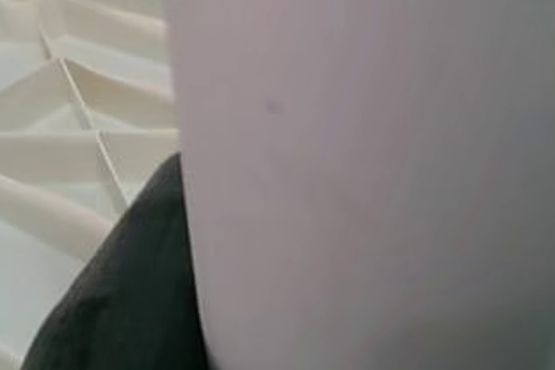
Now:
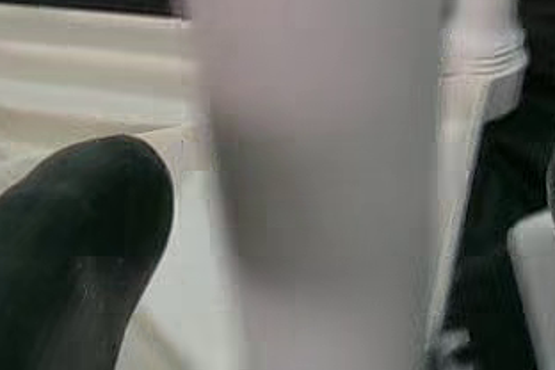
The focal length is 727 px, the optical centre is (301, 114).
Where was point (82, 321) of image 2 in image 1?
on the gripper
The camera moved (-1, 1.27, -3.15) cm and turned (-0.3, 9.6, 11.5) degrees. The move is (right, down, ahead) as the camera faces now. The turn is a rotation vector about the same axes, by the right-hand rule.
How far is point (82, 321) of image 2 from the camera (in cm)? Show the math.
Same point in image 1: it moves with the camera, so can't triangulate
Depth ≈ 7.1 cm
